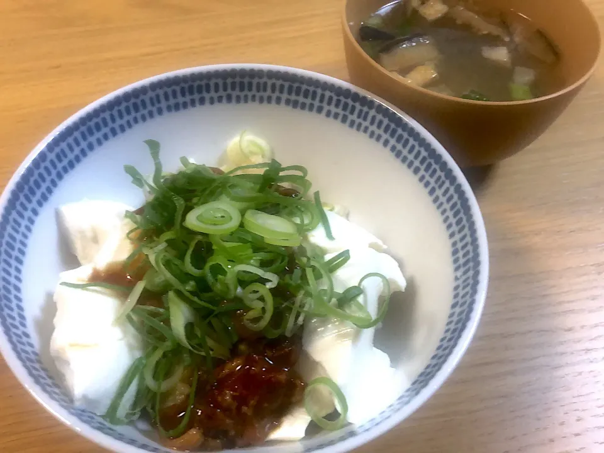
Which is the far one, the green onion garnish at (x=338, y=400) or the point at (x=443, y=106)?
The point at (x=443, y=106) lies farther out.
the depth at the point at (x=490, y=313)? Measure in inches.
Maybe 11.2 inches.
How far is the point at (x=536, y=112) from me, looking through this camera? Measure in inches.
Close to 10.9 inches.
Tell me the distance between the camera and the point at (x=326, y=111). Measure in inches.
Close to 11.3 inches.
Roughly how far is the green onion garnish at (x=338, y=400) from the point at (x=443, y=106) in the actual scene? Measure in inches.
Approximately 4.2 inches.
